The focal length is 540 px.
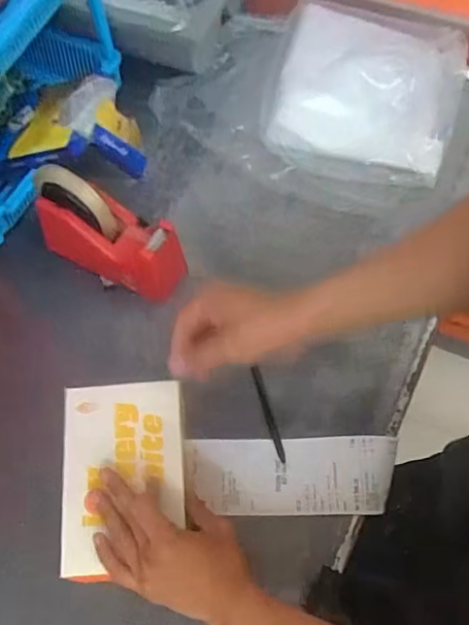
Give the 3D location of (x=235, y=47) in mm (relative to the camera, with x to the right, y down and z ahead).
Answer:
(2, -352, 840)

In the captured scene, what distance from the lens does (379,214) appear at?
0.687 m

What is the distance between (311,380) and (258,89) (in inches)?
16.42

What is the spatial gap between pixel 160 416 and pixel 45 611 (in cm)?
21.3

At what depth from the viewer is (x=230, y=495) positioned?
20.46 inches

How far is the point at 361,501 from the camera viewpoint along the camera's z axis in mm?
510

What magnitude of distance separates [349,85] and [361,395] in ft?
1.366

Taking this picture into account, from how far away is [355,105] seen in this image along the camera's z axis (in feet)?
2.489

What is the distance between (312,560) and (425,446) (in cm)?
86.1

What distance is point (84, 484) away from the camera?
471 mm

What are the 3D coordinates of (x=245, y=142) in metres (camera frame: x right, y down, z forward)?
(0.014, -0.204, 0.744)

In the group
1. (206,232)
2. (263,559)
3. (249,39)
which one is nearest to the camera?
(263,559)

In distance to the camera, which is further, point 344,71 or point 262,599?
point 344,71

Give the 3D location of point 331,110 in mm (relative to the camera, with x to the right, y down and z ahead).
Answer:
(123, -244, 753)

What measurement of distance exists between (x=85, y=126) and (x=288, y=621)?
55.3cm

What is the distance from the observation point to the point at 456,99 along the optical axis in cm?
75.9

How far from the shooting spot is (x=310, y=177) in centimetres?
71.8

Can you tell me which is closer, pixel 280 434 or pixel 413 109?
pixel 280 434

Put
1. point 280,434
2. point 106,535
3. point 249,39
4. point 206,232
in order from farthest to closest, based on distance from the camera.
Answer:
point 249,39 → point 206,232 → point 280,434 → point 106,535

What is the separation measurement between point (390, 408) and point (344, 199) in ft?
0.894

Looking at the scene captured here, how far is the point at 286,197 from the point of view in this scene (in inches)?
27.80

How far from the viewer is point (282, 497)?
1.689ft

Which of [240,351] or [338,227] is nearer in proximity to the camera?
[240,351]
